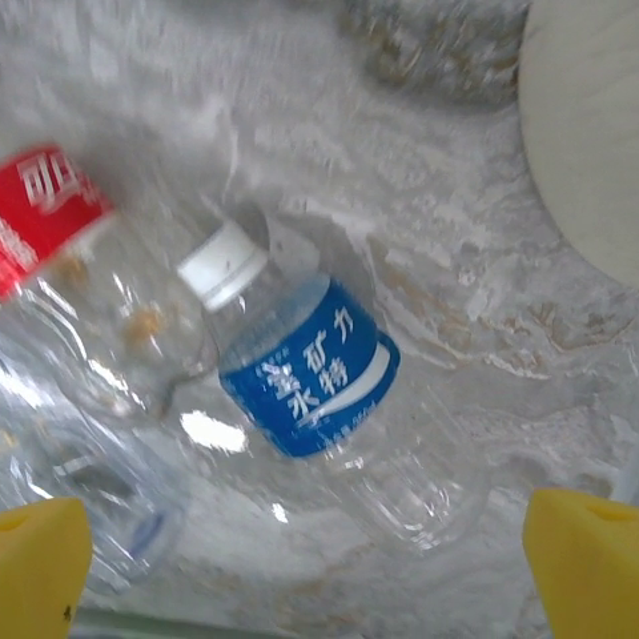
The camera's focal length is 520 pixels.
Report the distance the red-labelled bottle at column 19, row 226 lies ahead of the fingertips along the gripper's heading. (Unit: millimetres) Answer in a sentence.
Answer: Ignoring sideways offset, the red-labelled bottle at column 19, row 226 is ahead of the fingertips along the tool axis by 89 mm.
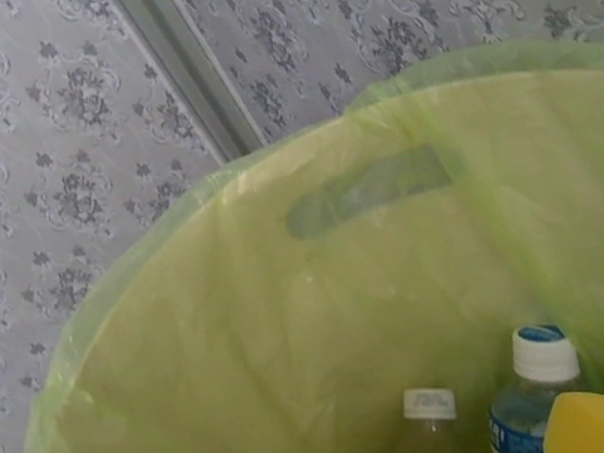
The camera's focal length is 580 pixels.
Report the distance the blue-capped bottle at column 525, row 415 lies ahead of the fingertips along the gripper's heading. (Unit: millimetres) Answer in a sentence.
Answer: Ignoring sideways offset, the blue-capped bottle at column 525, row 415 is ahead of the fingertips along the tool axis by 156 mm.
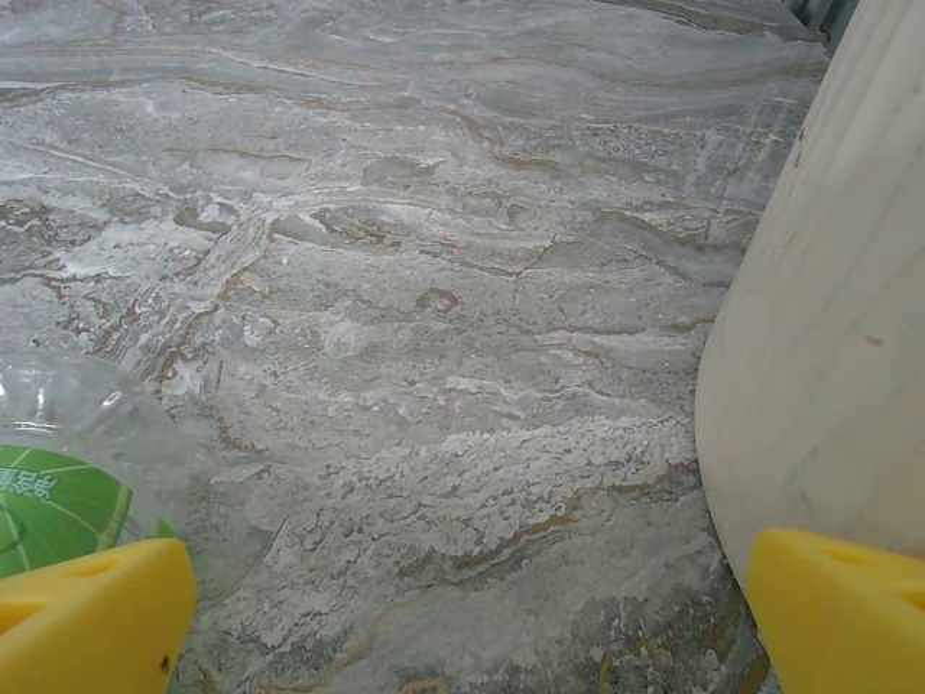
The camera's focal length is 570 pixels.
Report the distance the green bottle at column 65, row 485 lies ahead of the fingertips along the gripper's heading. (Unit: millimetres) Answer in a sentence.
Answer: Ignoring sideways offset, the green bottle at column 65, row 485 is ahead of the fingertips along the tool axis by 15 mm.
